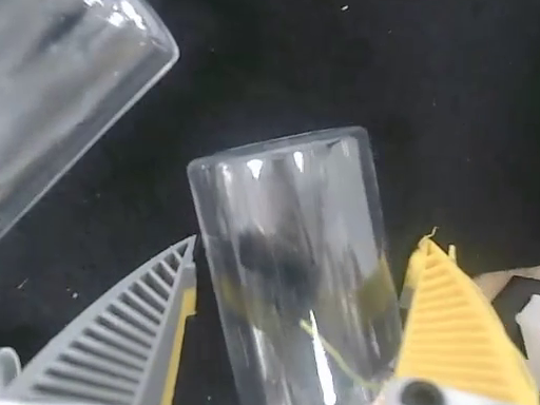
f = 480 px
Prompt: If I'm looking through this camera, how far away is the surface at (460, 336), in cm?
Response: 9.6 cm

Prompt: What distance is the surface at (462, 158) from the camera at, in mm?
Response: 164 mm

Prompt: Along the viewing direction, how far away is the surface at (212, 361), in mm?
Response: 151 mm

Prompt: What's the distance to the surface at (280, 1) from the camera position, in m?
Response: 0.152 m

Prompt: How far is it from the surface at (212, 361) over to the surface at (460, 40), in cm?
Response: 13.2 cm

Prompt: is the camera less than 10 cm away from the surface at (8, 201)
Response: no

